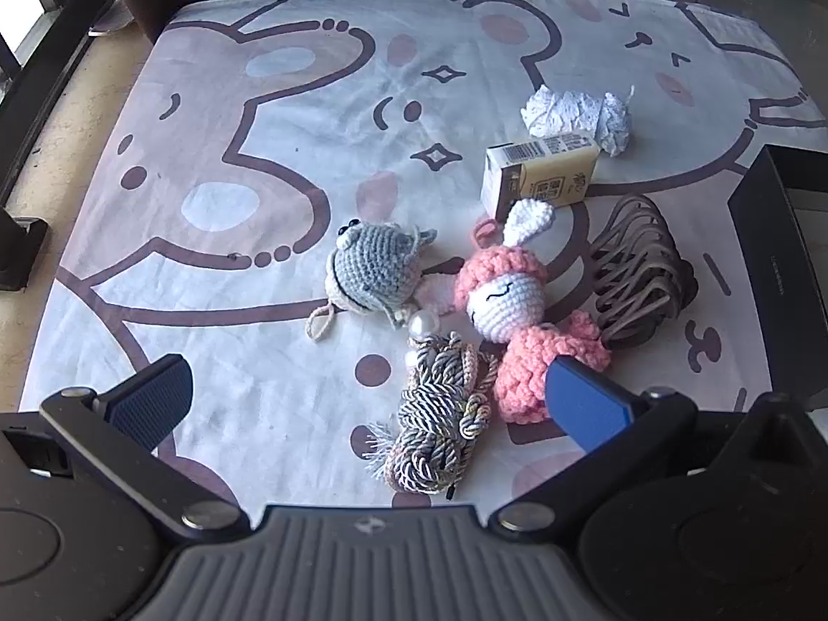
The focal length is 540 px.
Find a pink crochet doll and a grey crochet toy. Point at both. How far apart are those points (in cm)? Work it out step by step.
Pink crochet doll: at (499, 289), depth ≈ 28.4 cm
Grey crochet toy: at (371, 267), depth ≈ 29.8 cm
Offset in the image plane ≈ 7.0 cm
Depth offset = 29.8 - 28.4 = 1.4 cm
Straight-line distance = √(offset in the image plane² + depth offset²) = √(7.0² + 1.4²) = 7.1 cm
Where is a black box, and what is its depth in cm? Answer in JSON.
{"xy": [826, 254], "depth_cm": 31.8}
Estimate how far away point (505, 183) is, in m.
0.330
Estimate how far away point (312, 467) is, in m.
0.284
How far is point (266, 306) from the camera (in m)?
0.344
